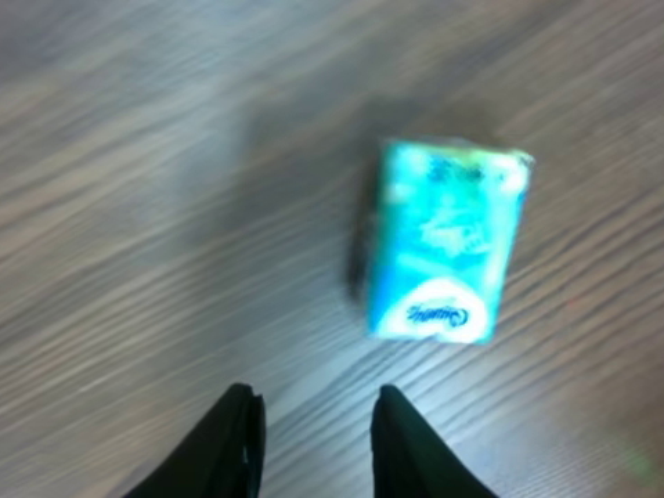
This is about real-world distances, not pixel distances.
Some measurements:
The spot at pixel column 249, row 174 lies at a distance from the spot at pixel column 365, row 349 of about 9.3cm.
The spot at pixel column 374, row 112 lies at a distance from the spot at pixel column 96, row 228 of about 11.8cm.
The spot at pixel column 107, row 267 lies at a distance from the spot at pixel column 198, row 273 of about 3.7cm.
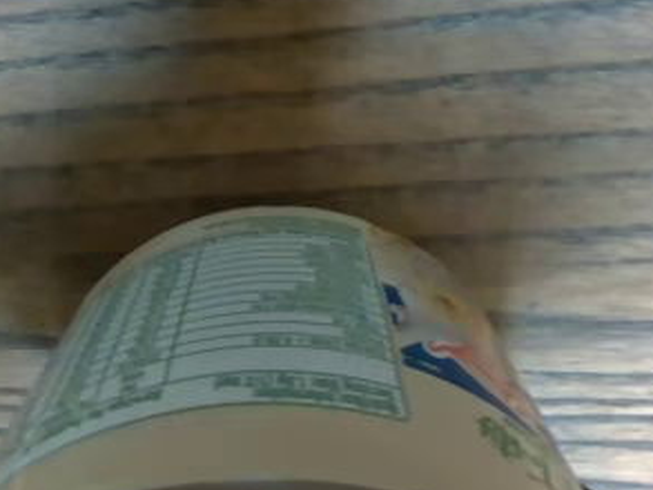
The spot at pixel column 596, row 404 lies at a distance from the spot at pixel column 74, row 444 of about 8.5cm.
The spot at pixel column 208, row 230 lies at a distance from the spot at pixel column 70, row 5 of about 3.4cm.
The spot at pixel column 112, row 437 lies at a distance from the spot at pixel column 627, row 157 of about 7.8cm.
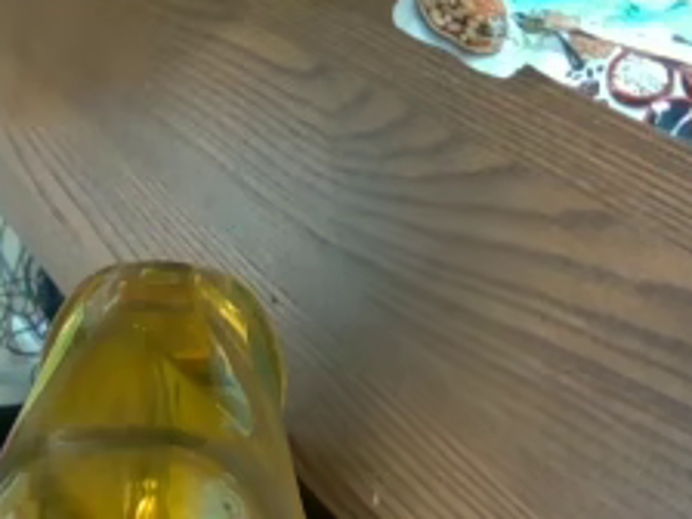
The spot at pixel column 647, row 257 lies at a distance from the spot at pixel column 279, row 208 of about 21.6cm.
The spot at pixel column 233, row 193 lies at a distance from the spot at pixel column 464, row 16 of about 21.7cm.
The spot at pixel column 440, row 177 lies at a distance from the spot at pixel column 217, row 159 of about 17.8cm.
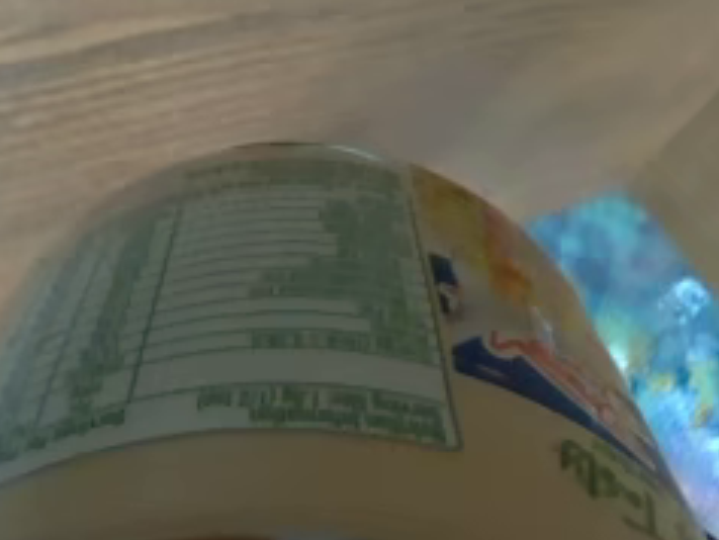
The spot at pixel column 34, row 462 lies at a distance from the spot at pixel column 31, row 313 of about 2.4cm.
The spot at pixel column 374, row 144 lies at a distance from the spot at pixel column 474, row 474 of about 47.0cm.
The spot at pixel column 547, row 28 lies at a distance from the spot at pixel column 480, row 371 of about 49.1cm.
